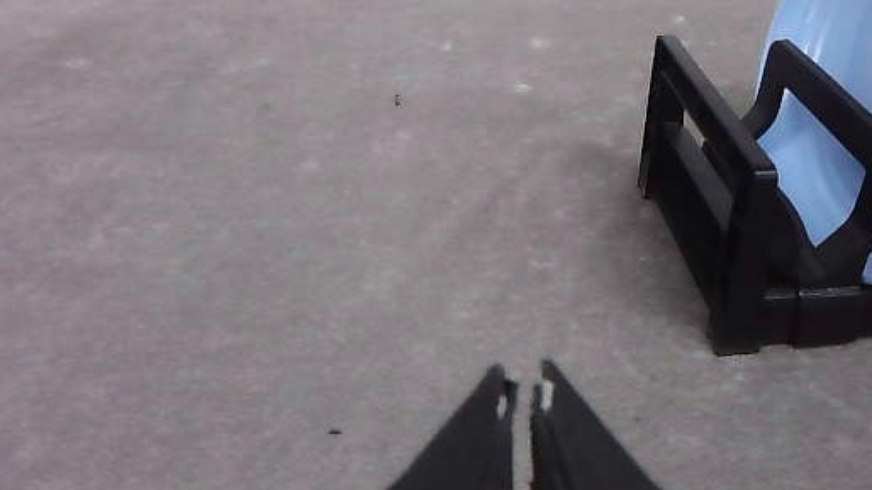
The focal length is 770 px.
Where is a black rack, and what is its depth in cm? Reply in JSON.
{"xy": [777, 289], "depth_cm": 28.4}
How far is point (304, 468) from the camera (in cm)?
24.4
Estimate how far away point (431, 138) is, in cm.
42.4
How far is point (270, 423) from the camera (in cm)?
26.0
